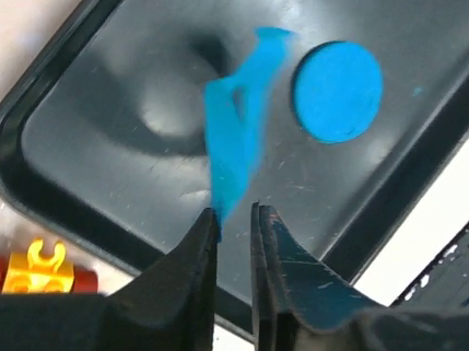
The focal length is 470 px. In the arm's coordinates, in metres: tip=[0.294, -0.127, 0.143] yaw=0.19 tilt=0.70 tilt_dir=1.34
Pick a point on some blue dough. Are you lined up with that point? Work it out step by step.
Blue dough: pixel (337, 82)
Going straight down, the gripper lands at: (164, 138)
Offset right in the image ≈ 0.108 m
Offset up in the image ≈ 0.029 m
Image right, in the arm's axes = (cos(yaw), sin(yaw)) = (cos(0.19), sin(0.19)) = (0.982, 0.189)
Image up, in the arm's axes = (-sin(yaw), cos(yaw)) = (-0.189, 0.982)
Move = offset right × image right + offset up × image up = 0.108 × (0.982, 0.189) + 0.029 × (-0.189, 0.982) = (0.101, 0.049) m
New position = tip + move = (0.294, -0.127) + (0.101, 0.049) = (0.395, -0.078) m
Length of the move = √(0.101² + 0.049²) = 0.112 m
Lined up (within 0.02 m)? 0.112 ≥ 0.02, so no
